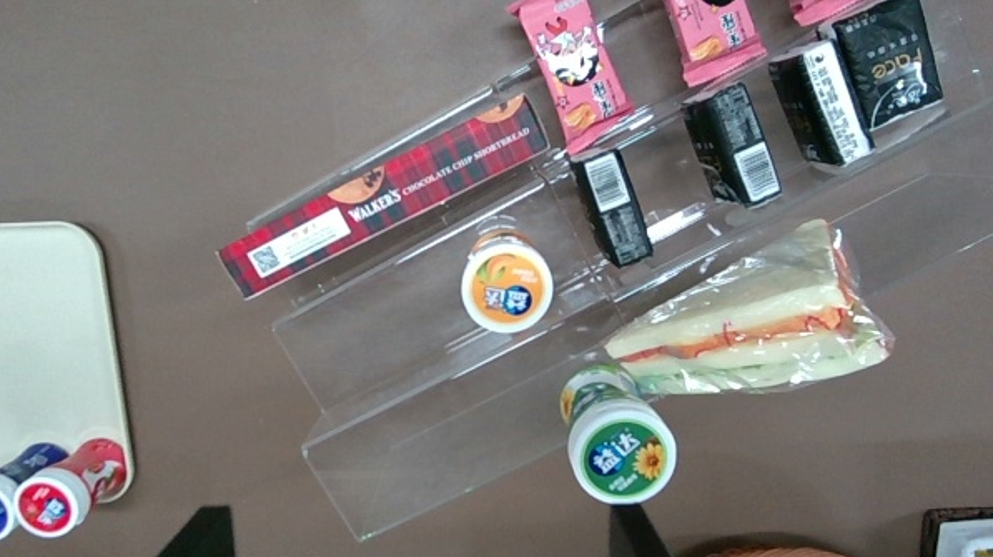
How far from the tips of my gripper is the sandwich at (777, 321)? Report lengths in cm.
About 23.1 centimeters from the sandwich at (777, 321).

